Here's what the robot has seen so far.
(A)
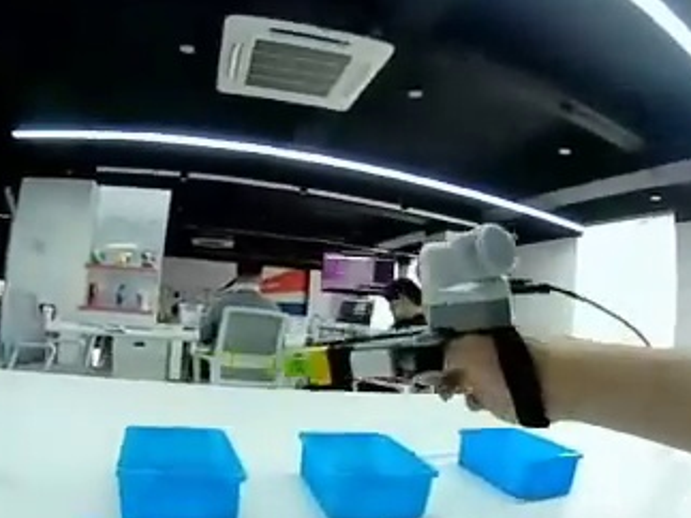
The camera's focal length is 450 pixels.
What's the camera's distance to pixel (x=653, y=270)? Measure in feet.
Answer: 12.1 feet.
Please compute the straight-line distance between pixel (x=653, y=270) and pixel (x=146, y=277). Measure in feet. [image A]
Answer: 15.9 feet.
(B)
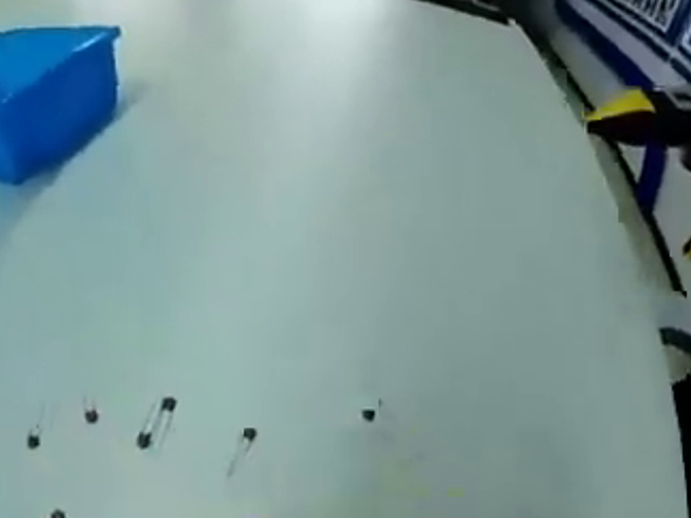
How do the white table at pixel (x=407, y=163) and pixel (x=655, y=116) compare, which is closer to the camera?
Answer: Pixel (x=655, y=116).
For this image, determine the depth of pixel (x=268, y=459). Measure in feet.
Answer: 0.5 feet.
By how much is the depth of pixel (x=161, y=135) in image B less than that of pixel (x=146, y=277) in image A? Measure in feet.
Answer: 11.8 feet.
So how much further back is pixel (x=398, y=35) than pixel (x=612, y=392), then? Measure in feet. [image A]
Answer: 6.8 feet.
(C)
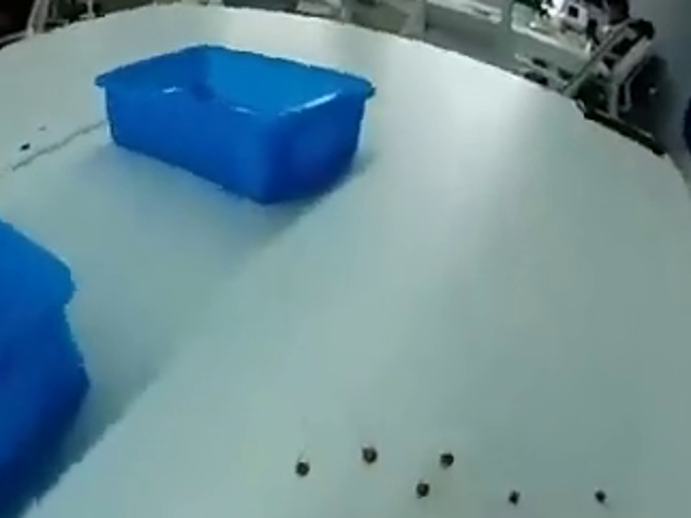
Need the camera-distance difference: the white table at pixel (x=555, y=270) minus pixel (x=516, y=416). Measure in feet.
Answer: 0.3 feet.
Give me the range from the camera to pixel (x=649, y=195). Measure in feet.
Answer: 1.4 feet.
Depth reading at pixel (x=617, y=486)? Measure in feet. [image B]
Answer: 0.5 feet.
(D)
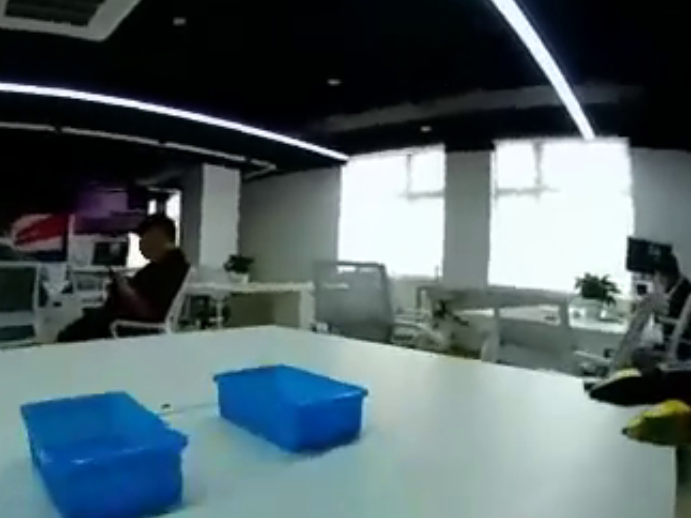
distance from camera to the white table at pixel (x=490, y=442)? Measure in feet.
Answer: 1.6 feet.
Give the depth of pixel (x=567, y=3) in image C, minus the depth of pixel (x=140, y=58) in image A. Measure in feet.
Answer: 2.7 feet.
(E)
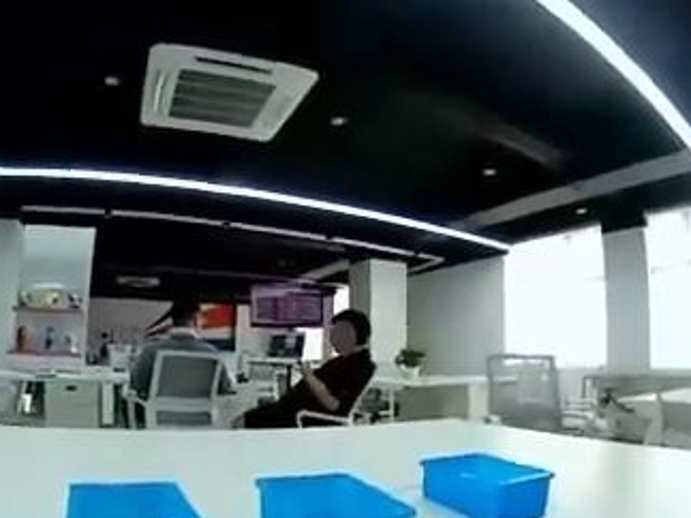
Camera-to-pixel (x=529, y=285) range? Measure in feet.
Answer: 18.1 feet.
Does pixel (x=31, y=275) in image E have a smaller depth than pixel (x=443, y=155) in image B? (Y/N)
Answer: N.
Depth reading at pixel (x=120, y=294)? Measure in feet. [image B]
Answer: 0.6 feet.
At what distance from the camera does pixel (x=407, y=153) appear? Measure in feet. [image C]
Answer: 1.2 feet.
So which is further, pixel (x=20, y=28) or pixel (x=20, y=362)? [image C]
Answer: Pixel (x=20, y=28).
